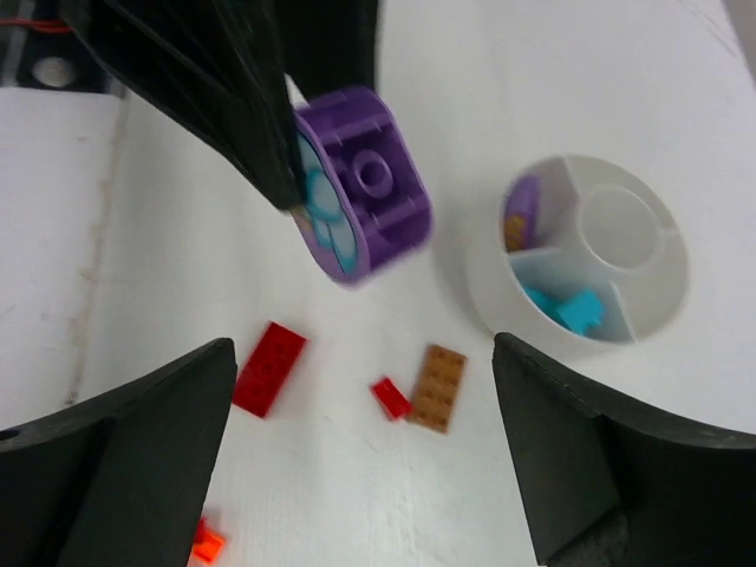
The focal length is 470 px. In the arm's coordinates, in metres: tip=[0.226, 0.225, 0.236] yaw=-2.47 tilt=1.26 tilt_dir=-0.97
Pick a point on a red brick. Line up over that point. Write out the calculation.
Red brick: at (269, 369)
Going straight down, the gripper lands at: (313, 417)
Error right in the image: about -0.033 m
Error up in the image: about 0.030 m
Image right, in the arm's axes = (cos(yaw), sin(yaw)) = (cos(-2.47), sin(-2.47)) = (-0.783, -0.622)
Image up, in the arm's axes = (-sin(yaw), cos(yaw)) = (0.622, -0.783)
Move = error right * image right + error up * image up = -0.033 * (-0.783, -0.622) + 0.030 * (0.622, -0.783) = (0.044, -0.003) m
Goal = tip + move = (0.226, 0.225) + (0.044, -0.003) = (0.270, 0.222) m
Distance to move = sqrt(0.044^2 + (-0.003)^2) = 0.044 m
Lined up to begin with (within 0.02 m)? 0.044 >= 0.02, so no
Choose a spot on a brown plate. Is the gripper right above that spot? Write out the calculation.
Brown plate: at (440, 388)
Going straight down, the gripper lands at: (313, 417)
Error right in the image: about 0.095 m
Error up in the image: about 0.022 m
Image right, in the arm's axes = (cos(yaw), sin(yaw)) = (cos(-2.47), sin(-2.47)) = (-0.783, -0.622)
Image up, in the arm's axes = (-sin(yaw), cos(yaw)) = (0.622, -0.783)
Move = error right * image right + error up * image up = 0.095 * (-0.783, -0.622) + 0.022 * (0.622, -0.783) = (-0.061, -0.076) m
Goal = tip + move = (0.226, 0.225) + (-0.061, -0.076) = (0.165, 0.149) m
Distance to move = sqrt((-0.061)^2 + (-0.076)^2) = 0.097 m
Lined up (within 0.02 m)? 0.097 >= 0.02, so no
